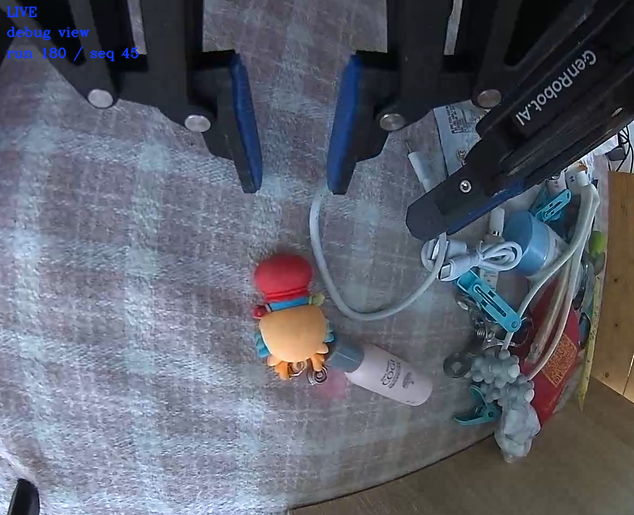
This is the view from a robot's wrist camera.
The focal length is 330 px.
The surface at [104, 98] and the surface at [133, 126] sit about 0.04 meters from each other.
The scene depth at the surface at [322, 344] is 0.13 meters.
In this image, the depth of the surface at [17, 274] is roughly 0.08 meters.
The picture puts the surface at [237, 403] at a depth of 0.13 meters.
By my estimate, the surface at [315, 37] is 0.13 meters from the camera.
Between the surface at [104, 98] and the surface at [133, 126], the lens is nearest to the surface at [104, 98].
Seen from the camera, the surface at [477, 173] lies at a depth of 0.10 meters.
